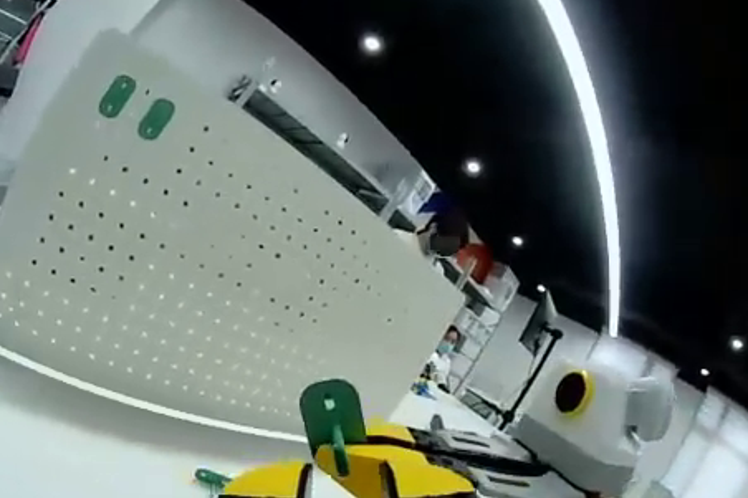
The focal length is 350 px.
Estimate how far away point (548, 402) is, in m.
0.17
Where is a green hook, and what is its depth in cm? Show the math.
Pixel: (331, 419)
Edges: (307, 433), (363, 419)
Apparent size = sqrt((363 - 307)**2 + (433 - 419)**2) = 58 px
Physical size ~ 2.4 cm
Depth = focal length * physical size / apparent size = 350 * 2.4 / 58 = 14.5 cm
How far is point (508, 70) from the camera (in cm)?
196.1
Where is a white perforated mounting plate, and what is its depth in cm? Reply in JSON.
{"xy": [199, 273], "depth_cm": 37.1}
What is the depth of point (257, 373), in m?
0.47
